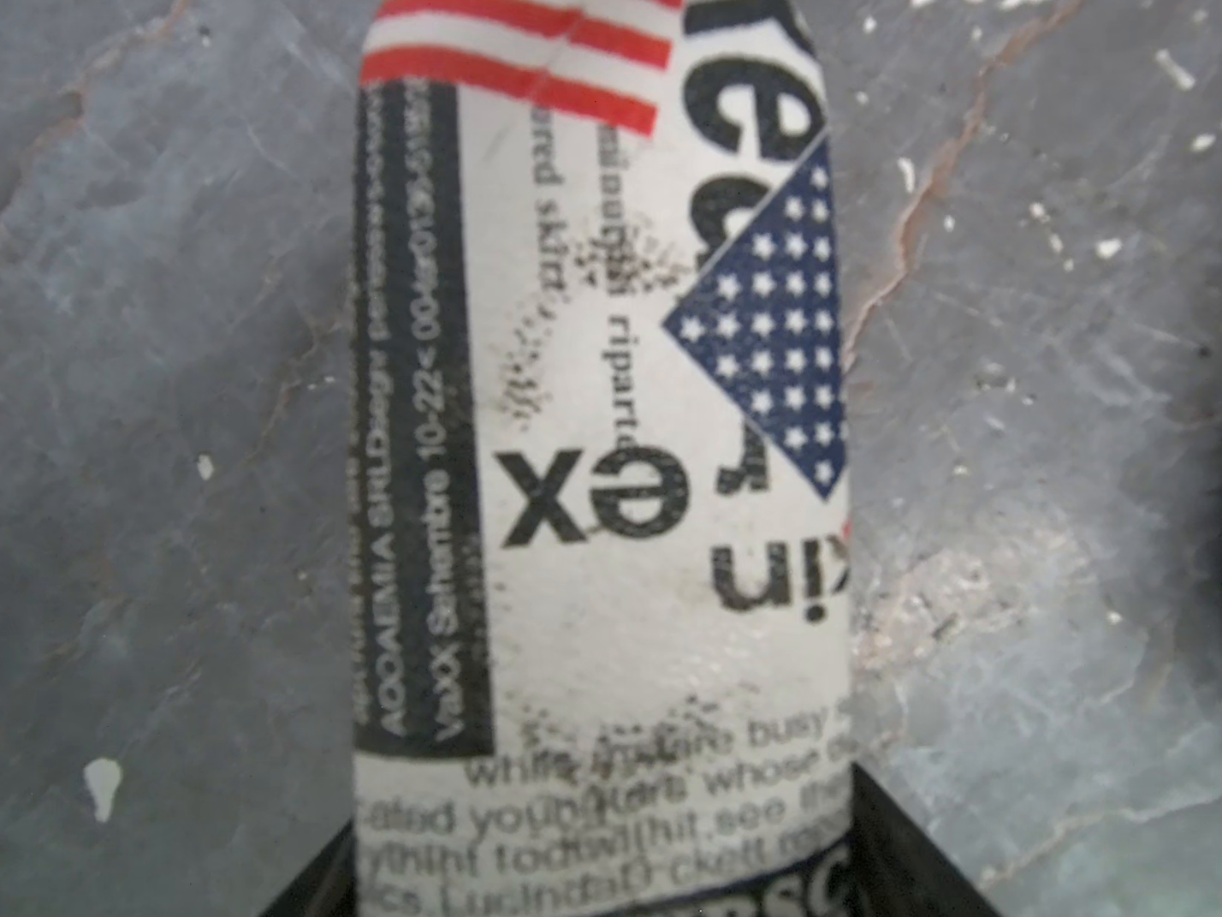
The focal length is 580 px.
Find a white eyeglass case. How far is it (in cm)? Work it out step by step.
Position in the image: (603, 471)
Opposite edges: (352, 453), (844, 447)
Apparent size = √((844 - 352)² + (453 - 447)²) = 492 px
Real size ≈ 5.8 cm
Depth = focal length × real size / apparent size = 580 × 5.8 / 492 = 6.8 cm
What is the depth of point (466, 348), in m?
0.06
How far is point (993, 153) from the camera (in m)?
0.10
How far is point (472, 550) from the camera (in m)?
0.06
